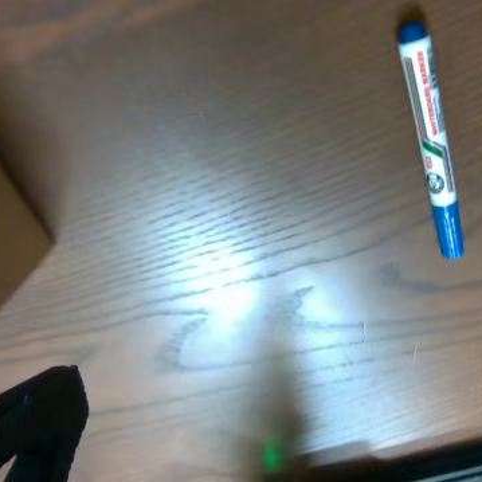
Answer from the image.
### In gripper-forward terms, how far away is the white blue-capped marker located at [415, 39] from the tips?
16.3 centimeters

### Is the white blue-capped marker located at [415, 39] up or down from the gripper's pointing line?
up

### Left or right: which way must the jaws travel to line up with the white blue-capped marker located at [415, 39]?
right

